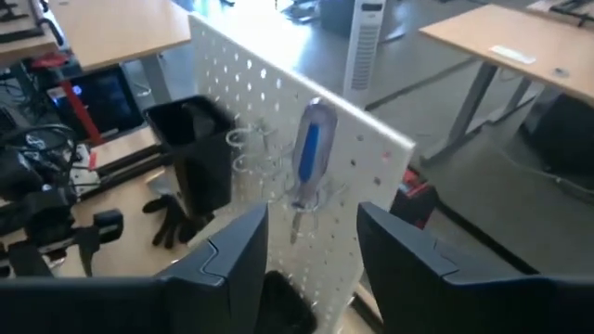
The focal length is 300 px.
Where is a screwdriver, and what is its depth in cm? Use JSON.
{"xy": [314, 140], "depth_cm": 25.5}
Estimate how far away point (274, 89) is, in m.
0.293
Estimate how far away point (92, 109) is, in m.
1.943
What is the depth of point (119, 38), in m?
1.668
